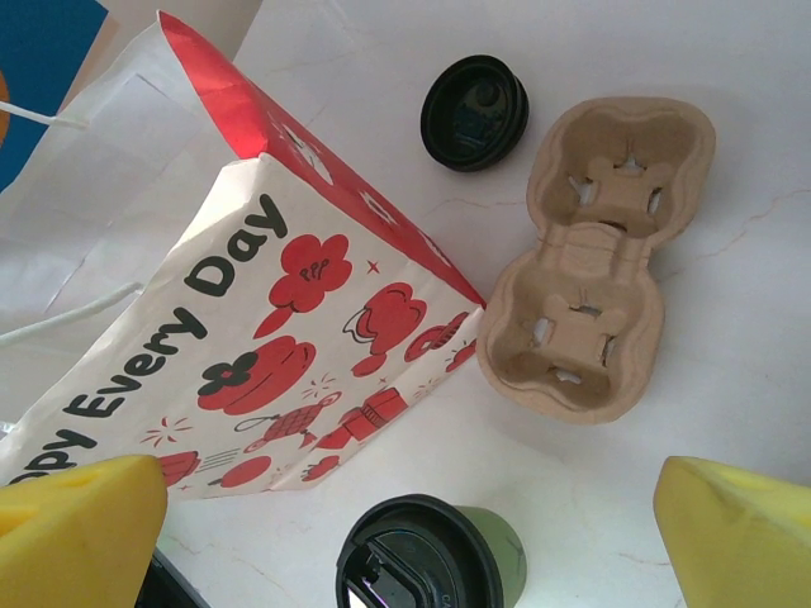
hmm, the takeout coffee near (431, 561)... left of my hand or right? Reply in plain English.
Compared with the jaws, the takeout coffee near (431, 561) is off to the right.
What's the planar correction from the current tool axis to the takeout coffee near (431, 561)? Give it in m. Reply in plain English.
The sideways and vertical offset from the gripper's axis to the takeout coffee near (431, 561) is 0.011 m right and 0.140 m down.
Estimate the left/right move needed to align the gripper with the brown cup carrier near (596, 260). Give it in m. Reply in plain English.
The left/right gap between the gripper fingers and the brown cup carrier near (596, 260) measures 0.116 m right.
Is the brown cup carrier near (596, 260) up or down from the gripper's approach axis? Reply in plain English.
To aim directly at the brown cup carrier near (596, 260), the end effector must shift, in its own frame, down.
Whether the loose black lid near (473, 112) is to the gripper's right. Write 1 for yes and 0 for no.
1
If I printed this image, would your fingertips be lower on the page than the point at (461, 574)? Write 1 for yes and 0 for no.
0.
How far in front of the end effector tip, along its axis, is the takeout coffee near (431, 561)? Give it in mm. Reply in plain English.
Along the tool axis, the takeout coffee near (431, 561) sits beyond the tool tip by 84 mm.
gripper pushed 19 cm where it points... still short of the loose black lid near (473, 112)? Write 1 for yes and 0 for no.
1
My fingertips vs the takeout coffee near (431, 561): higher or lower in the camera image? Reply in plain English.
The fingertips are higher in the camera image.
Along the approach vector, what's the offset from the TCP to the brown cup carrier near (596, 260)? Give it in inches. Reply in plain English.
Projected onto the approach axis, the distance from the fingertips to the brown cup carrier near (596, 260) comes to 8.7 in.
